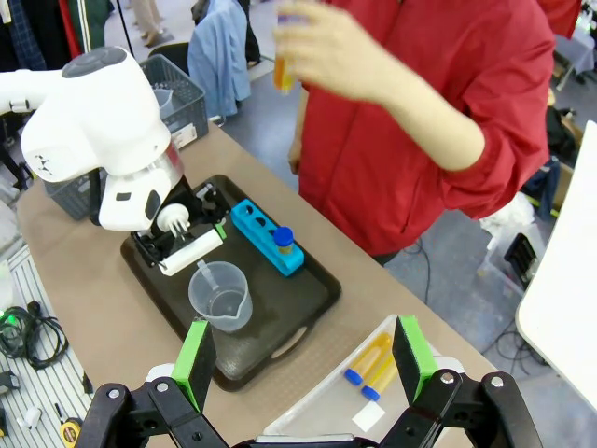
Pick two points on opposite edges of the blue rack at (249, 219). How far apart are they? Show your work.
Real size ≈ 17.4 cm
Edge pixels: (236, 206), (298, 268)
Apparent size = sqrt((298 - 236)^2 + (268 - 206)^2) = 88 px
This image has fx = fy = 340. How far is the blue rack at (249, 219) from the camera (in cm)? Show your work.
Depth = focal length * real size / apparent size = 340 * 17.4 / 88 = 67.2 cm
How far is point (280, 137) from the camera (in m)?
2.092
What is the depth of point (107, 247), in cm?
67.6
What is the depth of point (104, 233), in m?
0.694
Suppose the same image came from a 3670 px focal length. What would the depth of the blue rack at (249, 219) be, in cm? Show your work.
Depth = focal length * real size / apparent size = 3670 * 17.4 / 88 = 725.7 cm
